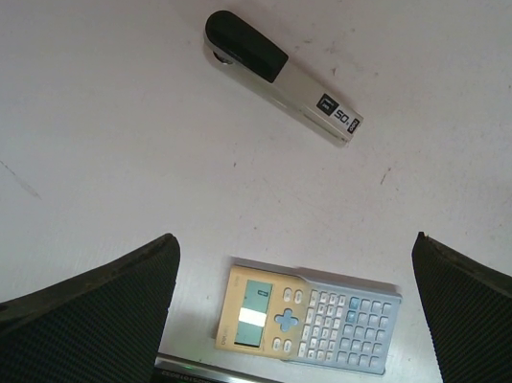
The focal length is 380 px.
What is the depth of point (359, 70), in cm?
34.8
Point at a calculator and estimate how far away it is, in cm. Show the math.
Location: (295, 318)
Endpoints: (224, 305), (392, 335)
Size in pixels = √((392 − 224)² + (335 − 305)²) = 171 px
Actual size ≈ 15.8 cm
Distance from the camera = focal length × actual size ÷ size in pixels = 380 × 15.8 ÷ 171 = 35.1 cm
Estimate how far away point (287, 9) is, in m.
0.337
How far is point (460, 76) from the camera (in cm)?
36.0
